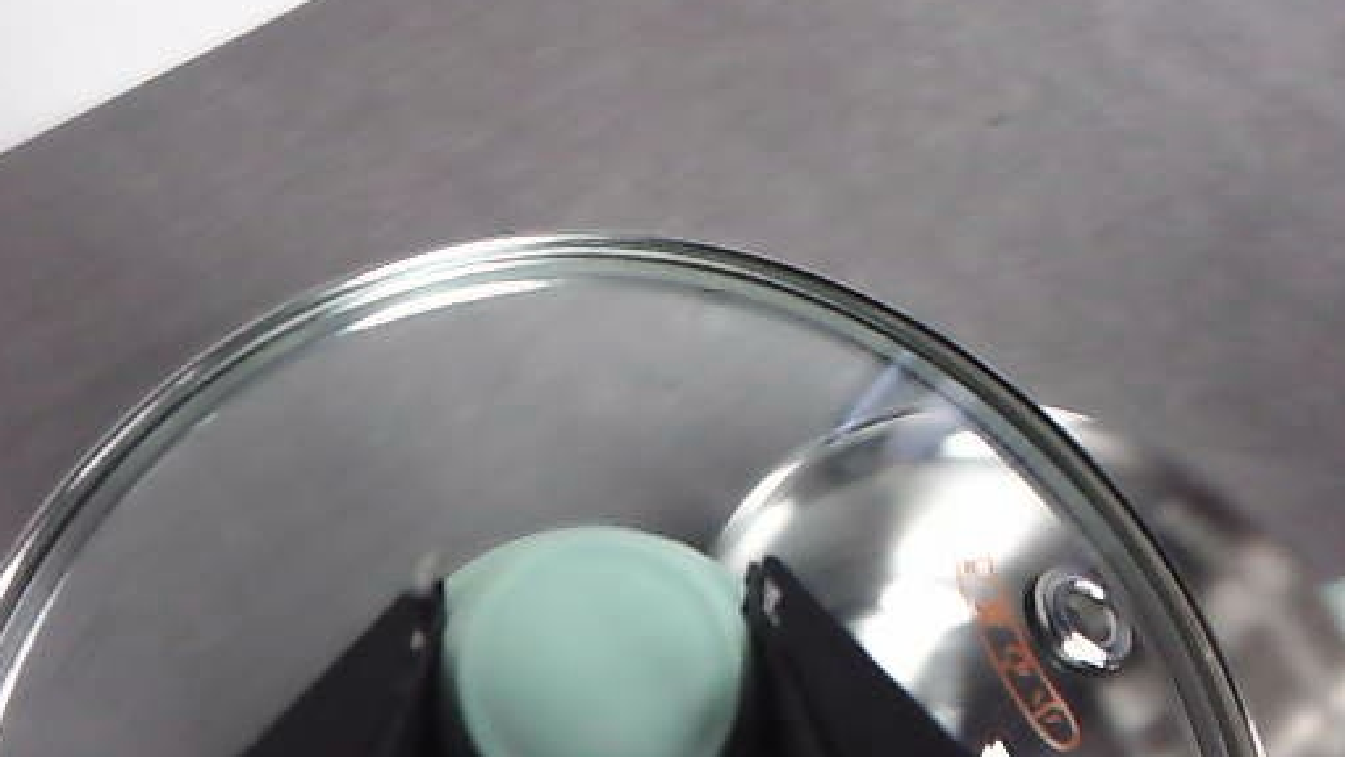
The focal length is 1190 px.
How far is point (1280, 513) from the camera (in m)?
0.458
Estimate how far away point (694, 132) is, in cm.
56.8
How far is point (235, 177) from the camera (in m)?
0.546
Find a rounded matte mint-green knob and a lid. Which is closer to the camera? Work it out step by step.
Rounded matte mint-green knob: at (592, 637), depth ≈ 10.4 cm
Lid: at (458, 400), depth ≈ 17.1 cm
Comparison: 10.4 < 17.1
Closer: rounded matte mint-green knob
